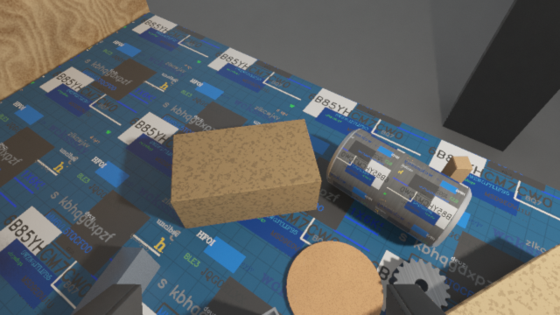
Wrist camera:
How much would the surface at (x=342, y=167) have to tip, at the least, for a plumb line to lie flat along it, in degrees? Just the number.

35

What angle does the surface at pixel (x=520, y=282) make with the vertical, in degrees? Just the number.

90

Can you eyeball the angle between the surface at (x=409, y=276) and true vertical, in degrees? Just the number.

90

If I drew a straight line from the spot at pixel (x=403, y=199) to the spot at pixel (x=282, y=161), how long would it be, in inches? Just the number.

4.5

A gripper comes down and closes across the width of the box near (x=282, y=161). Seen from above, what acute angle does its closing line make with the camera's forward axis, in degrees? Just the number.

9

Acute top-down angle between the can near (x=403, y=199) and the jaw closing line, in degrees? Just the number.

39

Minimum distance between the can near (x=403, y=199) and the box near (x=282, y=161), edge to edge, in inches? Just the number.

0.5

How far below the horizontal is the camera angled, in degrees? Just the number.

54

